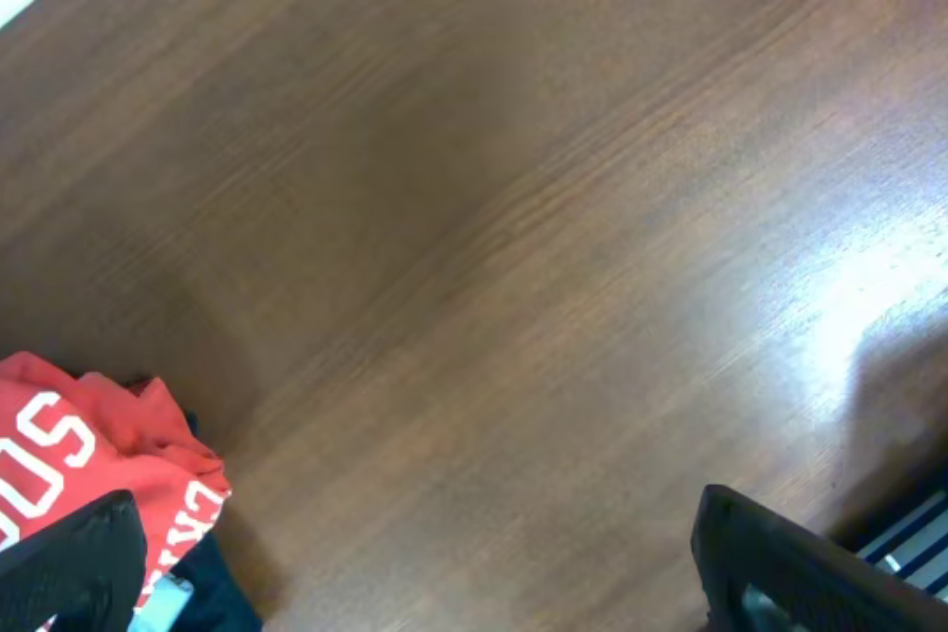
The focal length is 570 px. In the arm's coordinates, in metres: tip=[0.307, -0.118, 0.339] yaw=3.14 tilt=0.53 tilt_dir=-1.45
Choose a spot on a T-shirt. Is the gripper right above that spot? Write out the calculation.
T-shirt: at (48, 439)
Where the gripper would land: (454, 392)
Gap right in the image ≈ -0.248 m
Gap up in the image ≈ -0.026 m
Image right, in the arm's axes = (cos(yaw), sin(yaw)) = (cos(3.14), sin(3.14)) = (-1.000, 0.002)
Image up, in the arm's axes = (-sin(yaw), cos(yaw)) = (-0.002, -1.000)
Move = gap right · image right + gap up · image up = -0.248 · (-1.000, 0.002) + (-0.026) · (-0.002, -1.000) = (0.248, 0.026) m
Goal = tip + move = (0.307, -0.118) + (0.248, 0.026) = (0.555, -0.092) m
Length of the move = √(0.248² + 0.026²) = 0.249 m
Lined up (within 0.02 m)? 0.249 ≥ 0.02, so no
